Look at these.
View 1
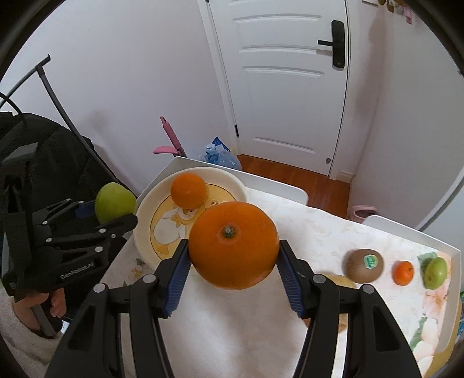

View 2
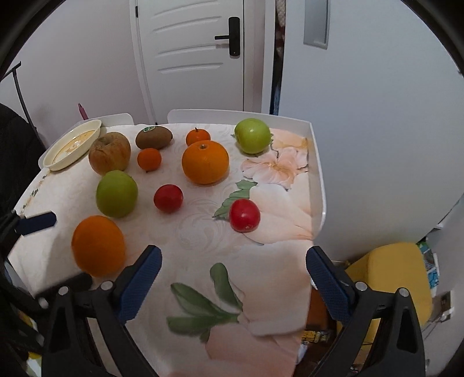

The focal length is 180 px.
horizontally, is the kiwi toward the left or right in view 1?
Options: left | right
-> right
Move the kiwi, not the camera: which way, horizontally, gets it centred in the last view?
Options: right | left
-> right
